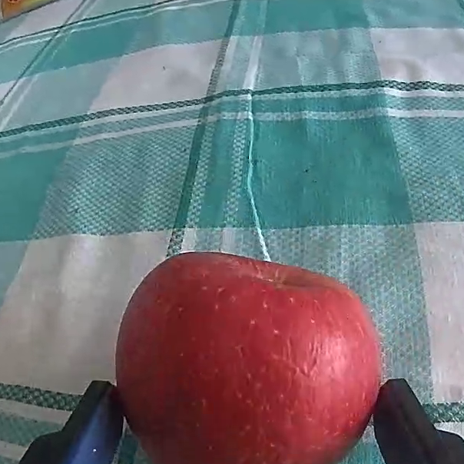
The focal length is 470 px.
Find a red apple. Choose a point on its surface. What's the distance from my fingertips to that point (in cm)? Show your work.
Where the fingertips would meet: pixel (249, 397), depth: about 12.9 cm
Red apple: pixel (248, 376), depth: about 9.1 cm
Forward = object depth - fingertip depth = 9.1 - 12.9 = -3.8 cm
Right of the fingertips: about -0.1 cm
Down from the fingertips: about -1.5 cm
Straight-line distance = sqrt(forward^2 + right^2 + down^2) = sqrt((-3.8)^2 + (-0.1)^2 + (-1.5)^2) = 4.1 cm
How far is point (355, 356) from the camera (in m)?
0.098
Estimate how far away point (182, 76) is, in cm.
27.8
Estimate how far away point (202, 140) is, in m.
0.231
